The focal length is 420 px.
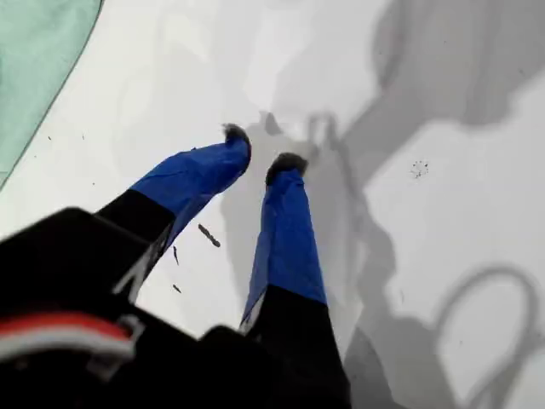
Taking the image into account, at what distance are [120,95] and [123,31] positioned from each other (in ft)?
0.110

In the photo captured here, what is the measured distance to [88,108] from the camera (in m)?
0.253

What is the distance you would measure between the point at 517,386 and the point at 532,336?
0.021 m

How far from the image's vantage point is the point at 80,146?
26.3 centimetres

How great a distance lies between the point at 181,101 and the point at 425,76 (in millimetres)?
117

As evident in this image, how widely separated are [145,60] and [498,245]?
184 millimetres

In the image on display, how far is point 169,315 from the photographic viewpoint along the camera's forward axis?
24.4 cm

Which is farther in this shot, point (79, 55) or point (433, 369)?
point (79, 55)

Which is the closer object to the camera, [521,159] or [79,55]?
[521,159]

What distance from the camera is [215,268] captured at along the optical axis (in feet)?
0.719

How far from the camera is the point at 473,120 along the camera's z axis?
0.145 metres

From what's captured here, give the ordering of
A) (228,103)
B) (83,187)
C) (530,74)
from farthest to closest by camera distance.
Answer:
(83,187) > (228,103) > (530,74)

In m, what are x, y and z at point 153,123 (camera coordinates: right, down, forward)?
(-0.062, -0.043, 0.225)

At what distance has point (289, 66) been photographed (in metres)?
0.173

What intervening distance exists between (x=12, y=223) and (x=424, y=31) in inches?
12.54

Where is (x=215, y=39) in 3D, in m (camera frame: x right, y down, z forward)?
(-0.025, -0.075, 0.190)

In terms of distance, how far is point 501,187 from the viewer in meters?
0.146

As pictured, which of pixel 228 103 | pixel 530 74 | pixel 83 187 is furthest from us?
pixel 83 187

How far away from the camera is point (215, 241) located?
216 mm

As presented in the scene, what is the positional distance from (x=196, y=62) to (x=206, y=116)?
2.5 cm

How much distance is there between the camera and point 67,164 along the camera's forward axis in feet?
0.896

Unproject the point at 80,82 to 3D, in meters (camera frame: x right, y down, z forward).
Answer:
(-0.113, -0.073, 0.252)

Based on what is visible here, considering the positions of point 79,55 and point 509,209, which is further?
point 79,55
